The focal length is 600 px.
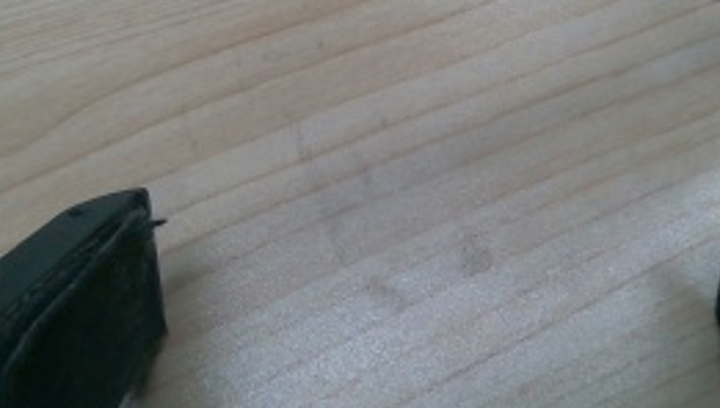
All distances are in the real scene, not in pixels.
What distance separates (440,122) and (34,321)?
2.98 inches

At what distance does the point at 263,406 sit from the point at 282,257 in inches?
0.94

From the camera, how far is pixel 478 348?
9.6 cm

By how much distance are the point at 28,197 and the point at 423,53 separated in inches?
3.10

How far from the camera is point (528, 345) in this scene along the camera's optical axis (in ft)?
0.313

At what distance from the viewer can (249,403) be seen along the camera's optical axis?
93mm

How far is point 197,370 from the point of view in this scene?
0.313 feet

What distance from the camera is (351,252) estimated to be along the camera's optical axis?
0.103m

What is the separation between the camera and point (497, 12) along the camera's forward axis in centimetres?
12.4

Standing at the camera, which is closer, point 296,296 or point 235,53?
point 296,296

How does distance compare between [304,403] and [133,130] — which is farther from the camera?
[133,130]

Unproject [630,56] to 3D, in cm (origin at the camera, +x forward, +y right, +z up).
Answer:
(11.8, 5.5, 3.0)

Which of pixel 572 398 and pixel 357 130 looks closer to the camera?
pixel 572 398

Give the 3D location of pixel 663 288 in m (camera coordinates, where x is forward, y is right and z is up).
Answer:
(0.099, 0.050, -0.014)

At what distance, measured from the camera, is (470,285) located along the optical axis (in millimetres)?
100

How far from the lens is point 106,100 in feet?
0.382

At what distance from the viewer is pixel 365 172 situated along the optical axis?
0.109 metres

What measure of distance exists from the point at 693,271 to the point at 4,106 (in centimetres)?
13.0

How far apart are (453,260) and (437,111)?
0.098 ft

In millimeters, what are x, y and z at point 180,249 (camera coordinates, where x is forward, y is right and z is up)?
(104, -31, -8)
